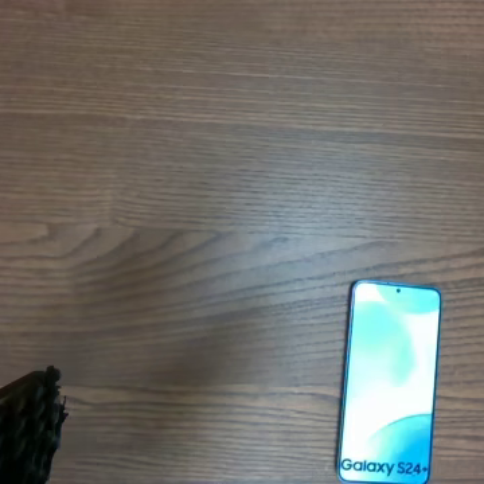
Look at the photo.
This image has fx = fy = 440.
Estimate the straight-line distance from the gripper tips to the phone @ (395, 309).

Measured at the fingertips, my distance to the phone @ (395, 309) is 0.277 m.

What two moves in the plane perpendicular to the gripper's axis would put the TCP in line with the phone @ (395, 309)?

To line the gripper up with the phone @ (395, 309) in its own frame, it should move 0.101 m to the right and 0.131 m down.

